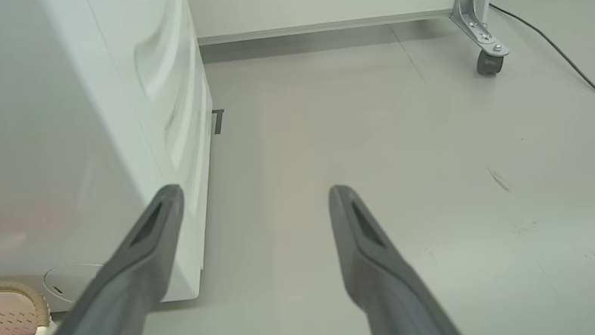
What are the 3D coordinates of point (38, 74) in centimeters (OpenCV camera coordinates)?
(-15.5, -5.6, 20.2)

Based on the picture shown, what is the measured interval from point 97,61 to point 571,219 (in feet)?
1.967

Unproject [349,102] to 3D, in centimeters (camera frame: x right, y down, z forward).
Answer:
(9.9, -12.6, 74.8)

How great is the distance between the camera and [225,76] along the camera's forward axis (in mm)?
829

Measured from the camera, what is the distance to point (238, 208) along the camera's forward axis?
563 mm

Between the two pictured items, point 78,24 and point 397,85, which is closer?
point 78,24

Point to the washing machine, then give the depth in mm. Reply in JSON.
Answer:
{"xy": [44, 78], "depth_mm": 205}

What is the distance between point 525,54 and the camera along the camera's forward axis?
84.6 centimetres

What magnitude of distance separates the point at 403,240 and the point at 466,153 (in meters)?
0.207

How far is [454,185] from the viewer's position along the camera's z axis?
1.943 ft

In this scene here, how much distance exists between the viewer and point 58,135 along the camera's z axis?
9.26 inches

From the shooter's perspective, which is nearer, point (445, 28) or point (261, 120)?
point (261, 120)

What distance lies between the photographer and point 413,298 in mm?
76

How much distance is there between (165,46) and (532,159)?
567mm

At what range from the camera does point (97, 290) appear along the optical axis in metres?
0.063

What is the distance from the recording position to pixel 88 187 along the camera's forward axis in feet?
0.901

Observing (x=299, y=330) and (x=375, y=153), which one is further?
(x=375, y=153)

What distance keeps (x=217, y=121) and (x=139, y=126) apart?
0.428m
